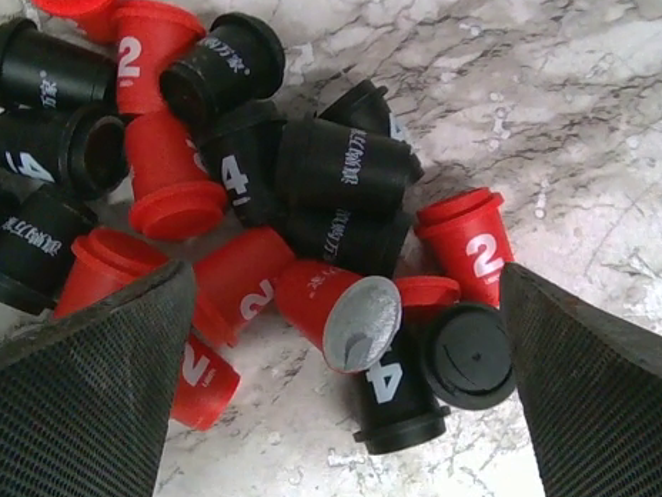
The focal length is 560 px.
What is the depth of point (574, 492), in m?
0.10
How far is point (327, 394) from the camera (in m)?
0.22
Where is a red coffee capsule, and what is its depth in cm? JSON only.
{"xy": [234, 279], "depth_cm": 19.8}
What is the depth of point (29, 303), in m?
0.19
